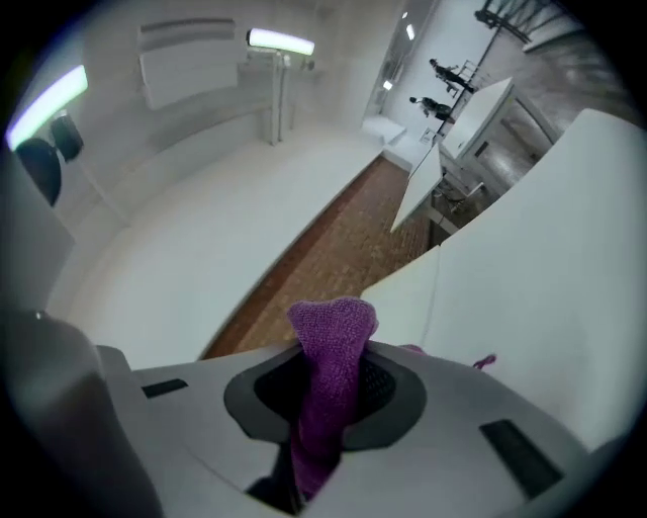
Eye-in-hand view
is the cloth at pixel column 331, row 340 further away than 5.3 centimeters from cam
yes
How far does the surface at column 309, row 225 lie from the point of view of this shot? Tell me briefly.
141 centimeters from the camera.
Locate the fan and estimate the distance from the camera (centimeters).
I don't see a fan.
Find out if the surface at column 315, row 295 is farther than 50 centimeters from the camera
yes
